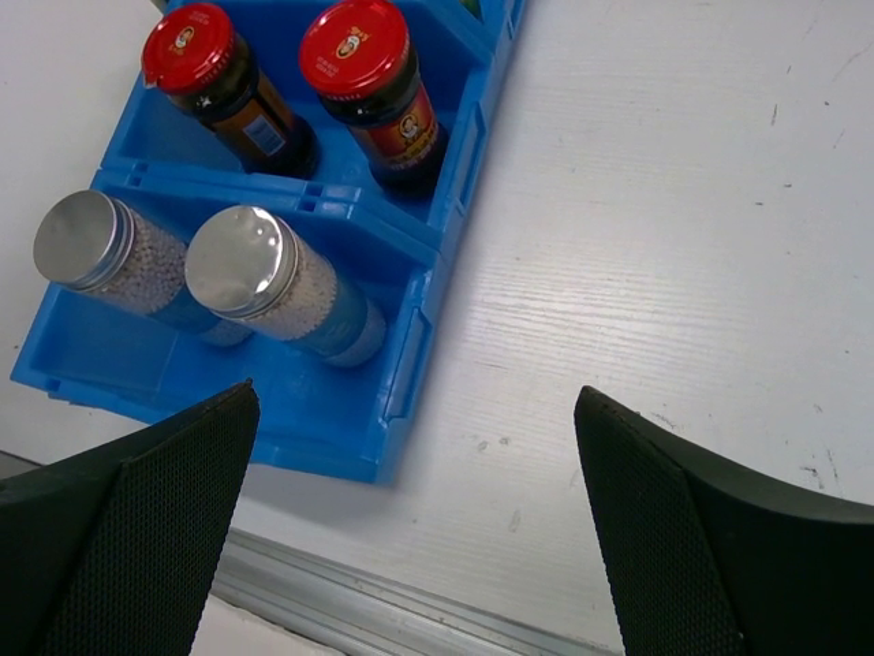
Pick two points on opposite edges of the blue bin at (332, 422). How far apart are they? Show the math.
Real size ≈ 25.1 cm
Opposite edges: (105, 154), (456, 248)
Size in the image = sqrt((456 - 105)^2 + (248 - 154)^2) = 363 px
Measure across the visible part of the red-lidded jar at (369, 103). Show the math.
Real size ≈ 5.7 cm
Opposite edges: (333, 117), (422, 84)
Size in the image = sqrt((422 - 333)^2 + (117 - 84)^2) = 95 px
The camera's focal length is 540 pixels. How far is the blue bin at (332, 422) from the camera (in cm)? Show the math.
Depth = focal length * real size / size in the image = 540 * 25.1 / 363 = 37.3 cm
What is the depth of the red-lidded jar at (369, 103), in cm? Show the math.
Depth = focal length * real size / size in the image = 540 * 5.7 / 95 = 32.4 cm
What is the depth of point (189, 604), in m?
0.109
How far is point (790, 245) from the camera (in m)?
0.348
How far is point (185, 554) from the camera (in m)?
0.107
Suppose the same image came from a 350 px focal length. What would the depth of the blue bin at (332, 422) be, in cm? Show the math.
Depth = focal length * real size / size in the image = 350 * 25.1 / 363 = 24.2 cm
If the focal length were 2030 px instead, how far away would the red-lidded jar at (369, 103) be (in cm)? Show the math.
Depth = focal length * real size / size in the image = 2030 * 5.7 / 95 = 121.8 cm
